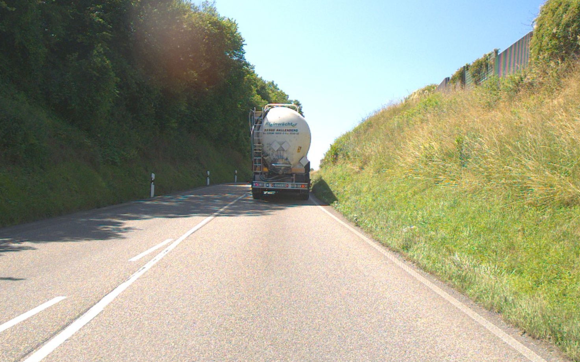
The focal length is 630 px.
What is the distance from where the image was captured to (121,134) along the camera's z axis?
30.7 m

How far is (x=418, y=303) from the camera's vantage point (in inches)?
296

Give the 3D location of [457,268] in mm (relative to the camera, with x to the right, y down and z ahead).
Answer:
(2439, 1221, 9260)

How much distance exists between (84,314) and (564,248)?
6535 millimetres

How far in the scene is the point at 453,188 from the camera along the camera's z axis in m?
16.3

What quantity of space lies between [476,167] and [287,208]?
906cm

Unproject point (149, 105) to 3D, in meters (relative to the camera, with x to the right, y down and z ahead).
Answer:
(-8.01, -4.10, 36.16)

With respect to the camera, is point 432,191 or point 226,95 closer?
point 432,191

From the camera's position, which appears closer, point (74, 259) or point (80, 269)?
point (80, 269)

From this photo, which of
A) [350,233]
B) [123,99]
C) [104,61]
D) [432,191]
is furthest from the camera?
[123,99]

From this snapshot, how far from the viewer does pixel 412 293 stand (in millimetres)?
8262

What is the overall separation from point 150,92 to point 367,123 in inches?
494

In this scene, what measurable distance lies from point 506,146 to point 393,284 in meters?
6.94

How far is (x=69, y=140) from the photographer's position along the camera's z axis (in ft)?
82.4

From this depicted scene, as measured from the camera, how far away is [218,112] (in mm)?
60399

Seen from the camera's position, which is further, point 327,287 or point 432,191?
point 432,191

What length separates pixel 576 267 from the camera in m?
8.26

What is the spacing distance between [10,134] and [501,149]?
14306 mm

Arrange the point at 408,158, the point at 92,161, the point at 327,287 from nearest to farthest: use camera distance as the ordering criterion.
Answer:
the point at 327,287 < the point at 408,158 < the point at 92,161

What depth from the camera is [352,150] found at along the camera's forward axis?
107 feet

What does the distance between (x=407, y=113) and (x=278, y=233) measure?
1711 cm

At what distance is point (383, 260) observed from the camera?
11192mm

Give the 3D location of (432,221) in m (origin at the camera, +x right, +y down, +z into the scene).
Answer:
(3.19, 0.86, 14.20)
